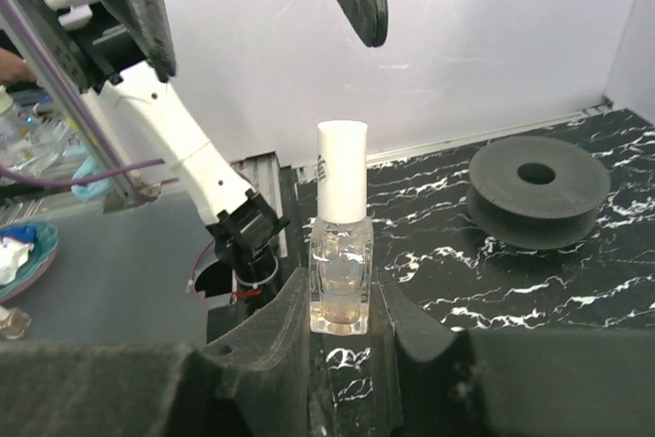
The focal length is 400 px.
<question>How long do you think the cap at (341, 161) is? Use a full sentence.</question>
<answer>In real life, the cap at (341, 161) is about 1.3 in long.</answer>
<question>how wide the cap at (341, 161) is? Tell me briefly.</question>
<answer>The estimated width of the cap at (341, 161) is 0.6 in.</answer>
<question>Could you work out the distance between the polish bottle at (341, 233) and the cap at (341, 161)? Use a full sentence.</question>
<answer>A straight line from the polish bottle at (341, 233) to the cap at (341, 161) would be 0.9 in long.</answer>
